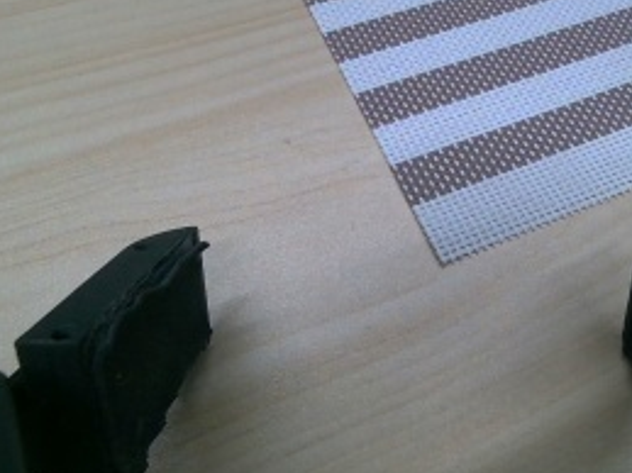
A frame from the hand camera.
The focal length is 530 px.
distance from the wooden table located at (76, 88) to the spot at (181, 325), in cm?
about 8.2 cm
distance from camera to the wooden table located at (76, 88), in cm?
about 13.8 cm
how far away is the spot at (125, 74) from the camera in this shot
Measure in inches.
about 5.5 in
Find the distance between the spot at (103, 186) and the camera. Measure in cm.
about 12.4 cm
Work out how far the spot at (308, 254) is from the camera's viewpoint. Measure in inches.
about 4.4 in
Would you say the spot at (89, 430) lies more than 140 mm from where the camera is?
nope
